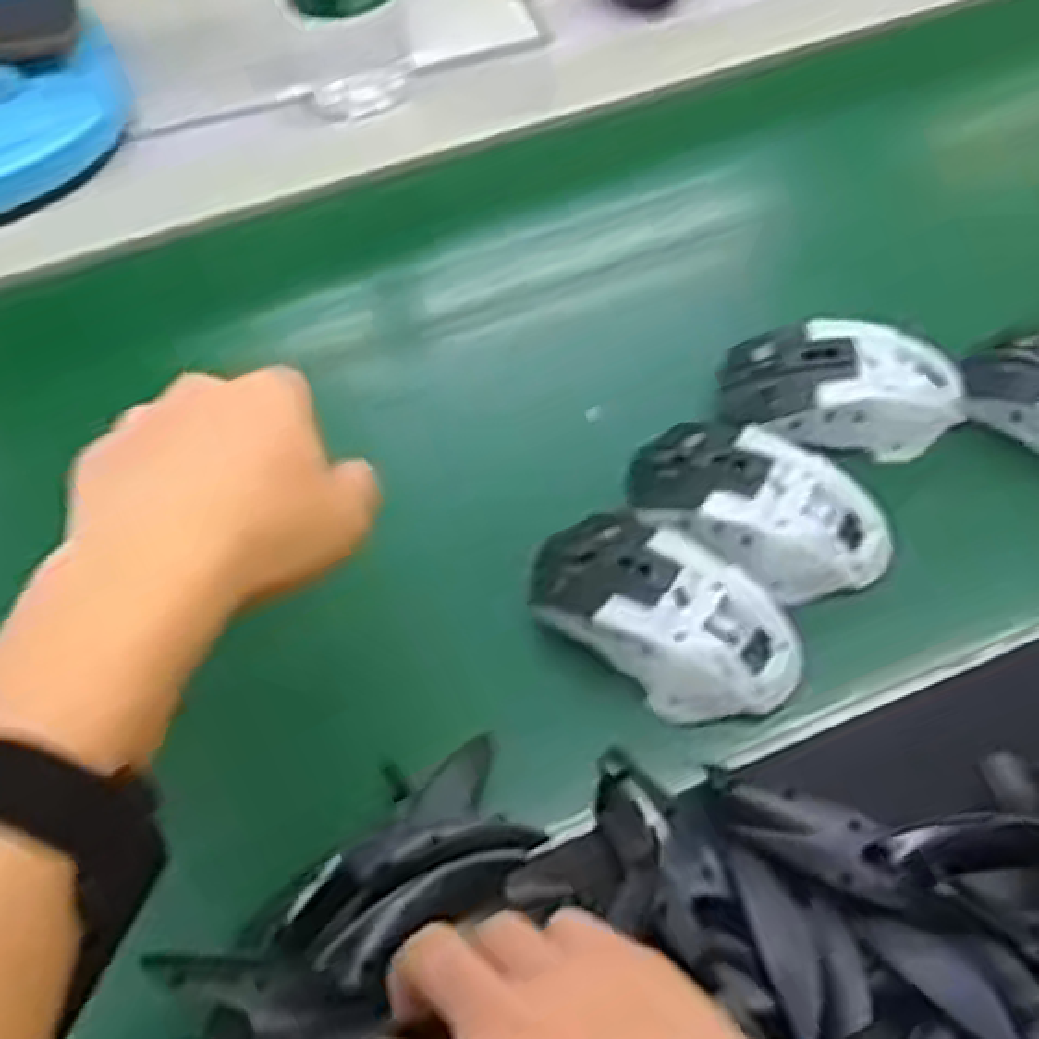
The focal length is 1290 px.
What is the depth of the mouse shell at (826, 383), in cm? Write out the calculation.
Endpoints: (724, 359), (966, 417)
True size ≈ 11.5 cm
Size in pixels = √((966 - 724)² + (417 - 359)²) = 249 px
Depth = focal length × true size / size in pixels = 1290 × 11.5 / 249 = 59.6 cm
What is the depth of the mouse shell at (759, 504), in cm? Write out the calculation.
Endpoints: (656, 437), (880, 577)
True size ≈ 11.5 cm
Size in pixels = √((880 - 656)² + (577 - 437)²) = 264 px
Depth = focal length × true size / size in pixels = 1290 × 11.5 / 264 = 56.2 cm
